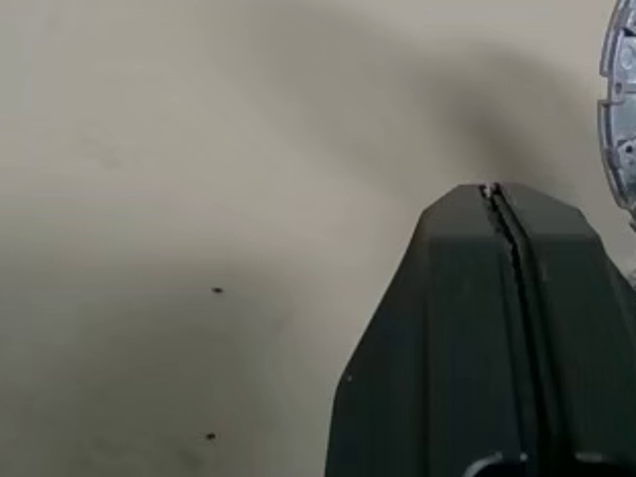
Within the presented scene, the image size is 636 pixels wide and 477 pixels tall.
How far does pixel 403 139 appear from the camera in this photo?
224 mm

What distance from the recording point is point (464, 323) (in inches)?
2.64

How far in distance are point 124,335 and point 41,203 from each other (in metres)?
0.03

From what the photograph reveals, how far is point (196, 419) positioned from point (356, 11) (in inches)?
5.94

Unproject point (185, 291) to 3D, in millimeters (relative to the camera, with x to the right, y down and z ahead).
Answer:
(-25, 10, 162)

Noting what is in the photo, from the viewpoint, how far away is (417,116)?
23.3 cm

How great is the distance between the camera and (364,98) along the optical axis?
227mm

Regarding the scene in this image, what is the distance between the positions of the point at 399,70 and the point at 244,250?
0.10 m

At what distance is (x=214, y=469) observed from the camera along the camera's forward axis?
141mm

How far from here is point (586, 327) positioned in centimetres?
6.5

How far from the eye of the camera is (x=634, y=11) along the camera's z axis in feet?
0.59

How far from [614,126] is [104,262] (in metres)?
0.12

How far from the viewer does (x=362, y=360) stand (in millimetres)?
71

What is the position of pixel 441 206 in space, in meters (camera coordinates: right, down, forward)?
(0.014, -0.004, 0.089)

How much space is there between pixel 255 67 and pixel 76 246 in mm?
78

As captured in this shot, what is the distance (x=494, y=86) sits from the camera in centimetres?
26.1

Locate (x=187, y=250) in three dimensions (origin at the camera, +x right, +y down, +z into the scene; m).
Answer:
(-0.026, 0.002, 0.168)

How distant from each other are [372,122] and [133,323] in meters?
0.10
